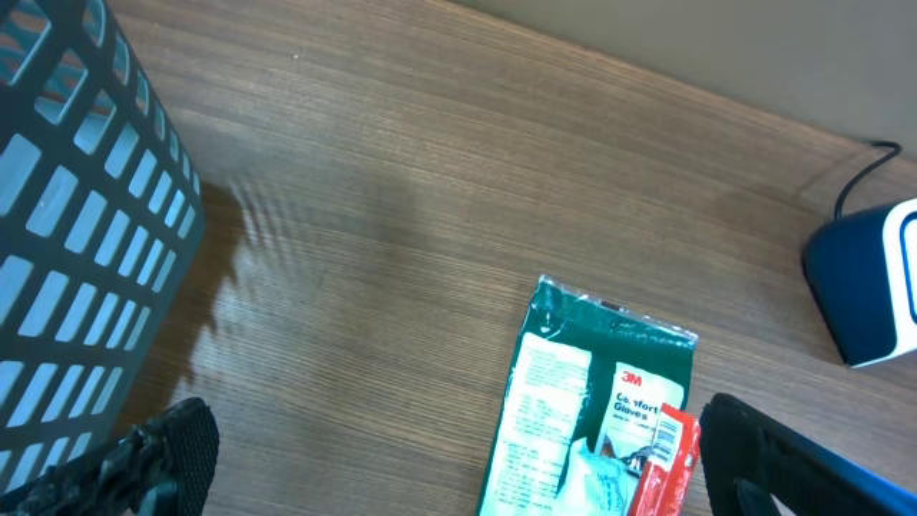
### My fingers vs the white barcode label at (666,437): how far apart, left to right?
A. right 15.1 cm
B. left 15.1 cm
A. right 15.1 cm

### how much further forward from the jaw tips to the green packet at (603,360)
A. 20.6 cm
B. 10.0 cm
A. 20.6 cm

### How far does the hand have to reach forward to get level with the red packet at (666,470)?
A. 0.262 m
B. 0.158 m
B. 0.158 m

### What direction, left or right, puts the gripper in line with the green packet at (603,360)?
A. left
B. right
B. right

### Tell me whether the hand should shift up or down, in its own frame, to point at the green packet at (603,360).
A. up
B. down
B. down

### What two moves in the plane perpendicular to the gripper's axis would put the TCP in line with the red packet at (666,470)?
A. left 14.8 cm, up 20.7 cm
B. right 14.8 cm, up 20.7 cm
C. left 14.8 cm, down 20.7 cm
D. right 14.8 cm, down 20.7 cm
D. right 14.8 cm, down 20.7 cm

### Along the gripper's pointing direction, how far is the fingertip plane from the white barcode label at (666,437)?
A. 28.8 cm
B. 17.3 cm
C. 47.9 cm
B. 17.3 cm

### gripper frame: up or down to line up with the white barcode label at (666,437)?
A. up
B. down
B. down

